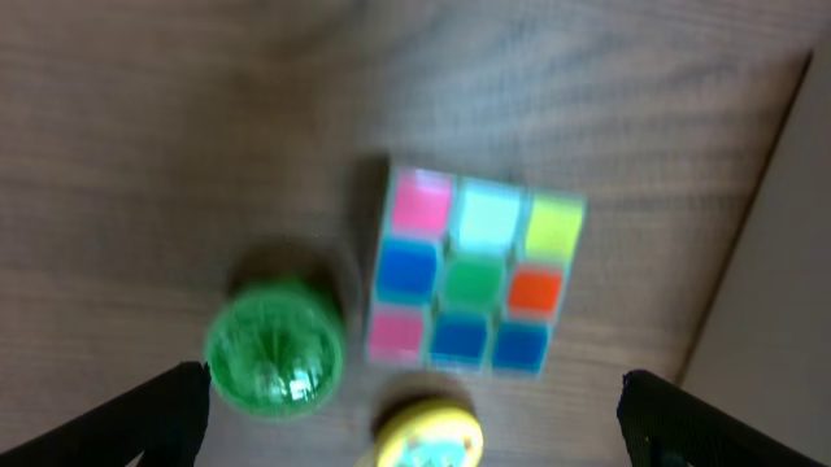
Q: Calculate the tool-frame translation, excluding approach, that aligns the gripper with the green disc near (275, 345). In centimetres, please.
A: left 5.1 cm, then down 3.2 cm
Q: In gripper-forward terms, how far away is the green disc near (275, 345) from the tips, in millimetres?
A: 50 mm
